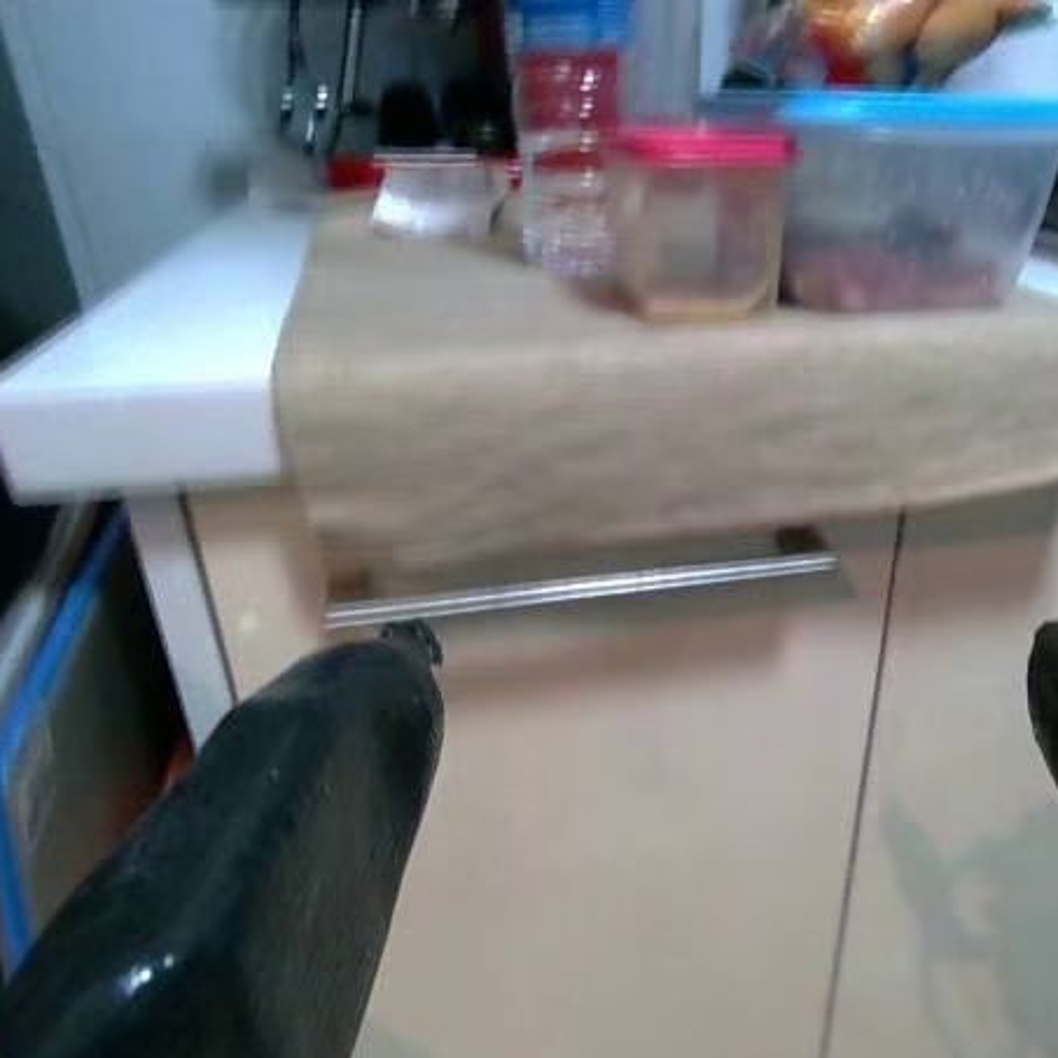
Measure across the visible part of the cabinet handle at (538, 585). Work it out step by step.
True span ≈ 20.0 cm
Endpoints: (328, 612), (824, 550)
Apparent span = sqrt((824 - 328)^2 + (612 - 550)^2) = 500 px
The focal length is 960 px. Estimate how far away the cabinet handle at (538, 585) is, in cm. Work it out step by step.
Depth = focal length * true span / apparent span = 960 * 20.0 / 500 = 38.4 cm
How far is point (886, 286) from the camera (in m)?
0.374
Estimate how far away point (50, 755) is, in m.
0.302
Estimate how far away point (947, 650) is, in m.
0.456
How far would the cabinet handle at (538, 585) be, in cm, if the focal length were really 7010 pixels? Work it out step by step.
Depth = focal length * true span / apparent span = 7010 * 20.0 / 500 = 280.4 cm
